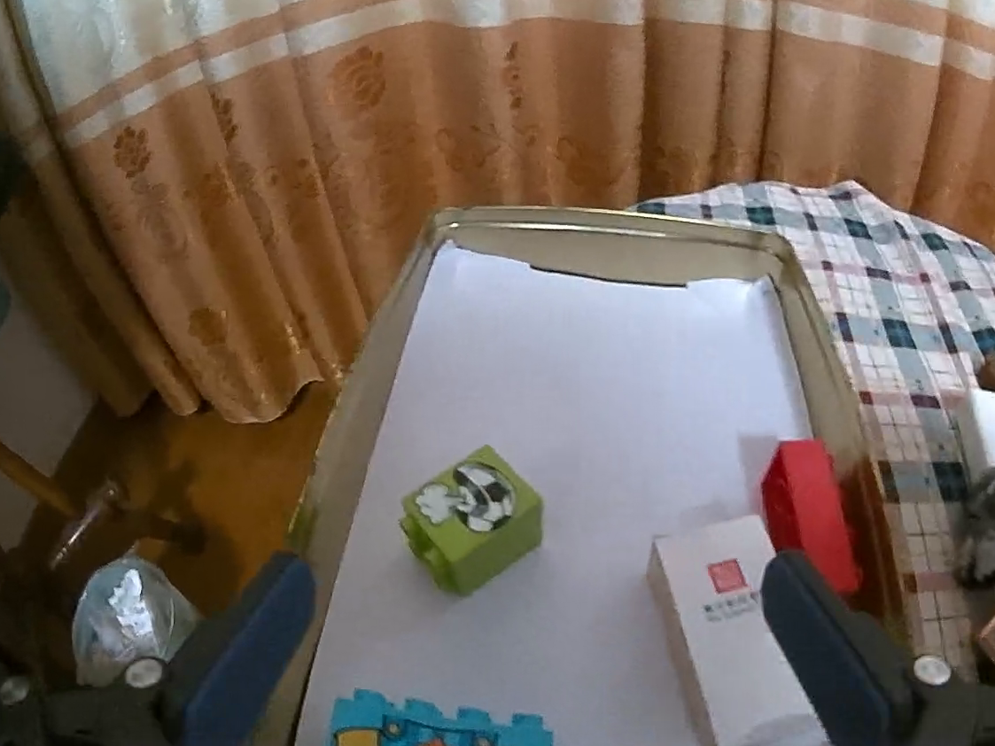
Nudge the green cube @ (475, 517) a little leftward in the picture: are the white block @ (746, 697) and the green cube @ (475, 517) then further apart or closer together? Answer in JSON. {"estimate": "further apart"}
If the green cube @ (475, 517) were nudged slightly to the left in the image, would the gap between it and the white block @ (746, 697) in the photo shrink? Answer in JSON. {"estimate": "no"}
